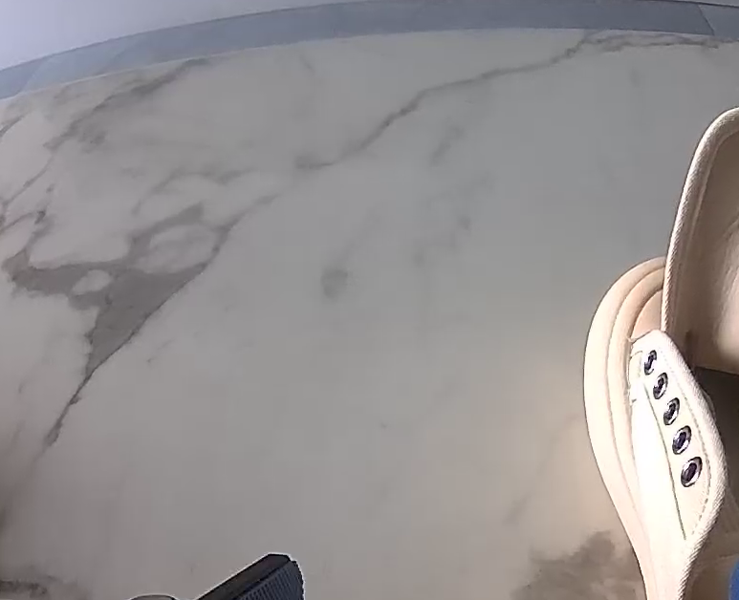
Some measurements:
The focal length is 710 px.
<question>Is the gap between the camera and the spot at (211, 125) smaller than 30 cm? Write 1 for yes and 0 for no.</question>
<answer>0</answer>
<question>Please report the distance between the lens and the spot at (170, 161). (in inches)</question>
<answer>18.7 in</answer>
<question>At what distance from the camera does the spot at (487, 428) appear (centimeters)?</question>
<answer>30.4 cm</answer>
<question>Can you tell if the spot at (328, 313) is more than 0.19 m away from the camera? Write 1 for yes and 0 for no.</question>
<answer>1</answer>
